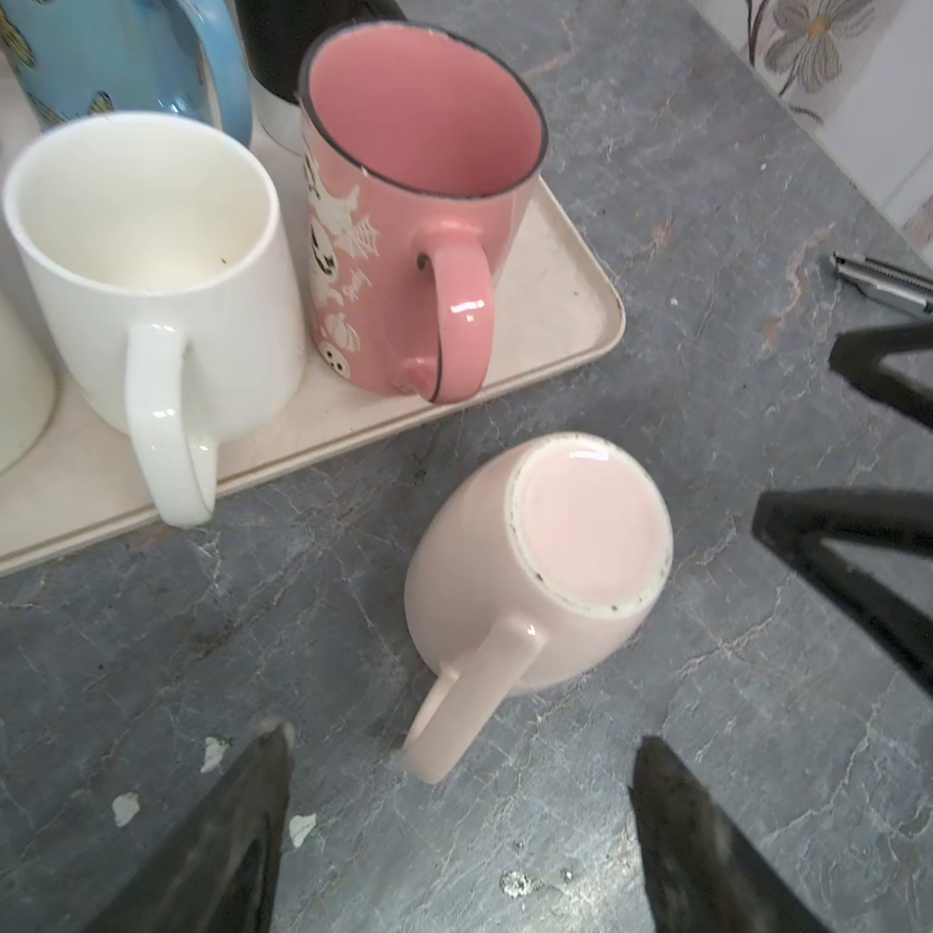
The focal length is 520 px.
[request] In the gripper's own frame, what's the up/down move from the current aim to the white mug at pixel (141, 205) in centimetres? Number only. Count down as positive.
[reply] -8.0
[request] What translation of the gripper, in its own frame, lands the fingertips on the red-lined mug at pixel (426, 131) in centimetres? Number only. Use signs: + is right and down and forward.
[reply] (-1.2, -10.5, +18.7)
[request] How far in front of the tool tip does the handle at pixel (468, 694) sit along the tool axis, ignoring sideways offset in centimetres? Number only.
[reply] 5.1
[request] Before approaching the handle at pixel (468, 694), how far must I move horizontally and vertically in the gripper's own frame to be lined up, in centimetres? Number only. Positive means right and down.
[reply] (+0.3, +4.3)
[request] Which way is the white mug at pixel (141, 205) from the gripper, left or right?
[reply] left
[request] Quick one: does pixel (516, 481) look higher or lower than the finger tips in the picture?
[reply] higher
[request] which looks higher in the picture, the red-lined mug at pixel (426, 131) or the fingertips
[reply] the red-lined mug at pixel (426, 131)
